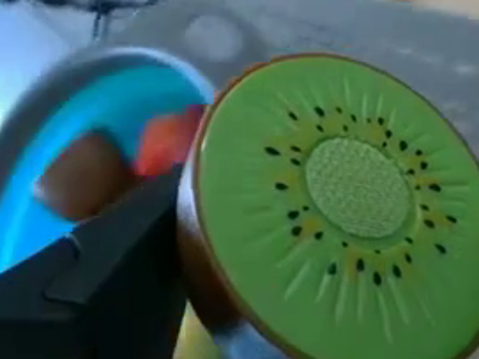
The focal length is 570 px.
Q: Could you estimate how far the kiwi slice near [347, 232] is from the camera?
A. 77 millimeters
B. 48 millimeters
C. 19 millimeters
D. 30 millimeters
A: A.
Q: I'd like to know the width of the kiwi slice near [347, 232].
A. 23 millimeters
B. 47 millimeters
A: B.
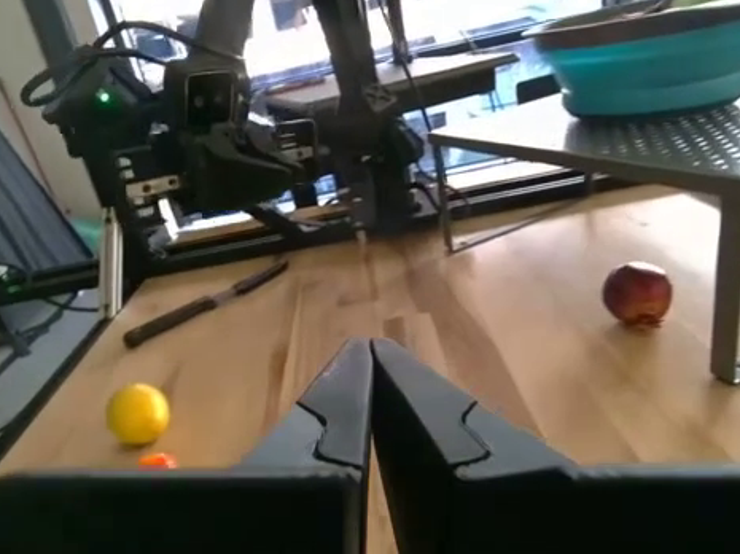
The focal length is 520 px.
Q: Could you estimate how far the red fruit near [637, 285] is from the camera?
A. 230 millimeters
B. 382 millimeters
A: B.
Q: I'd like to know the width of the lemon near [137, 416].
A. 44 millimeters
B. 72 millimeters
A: A.
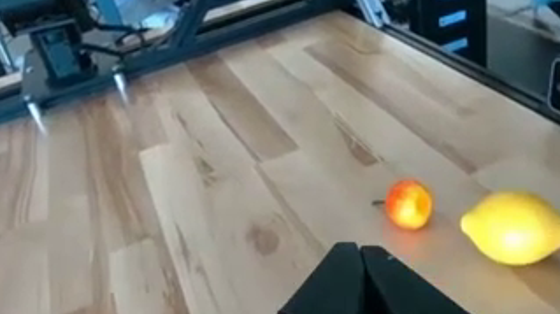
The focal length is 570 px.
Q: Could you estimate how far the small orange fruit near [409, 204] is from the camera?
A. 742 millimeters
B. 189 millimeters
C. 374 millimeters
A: C.
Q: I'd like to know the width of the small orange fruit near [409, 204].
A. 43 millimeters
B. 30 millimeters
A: B.
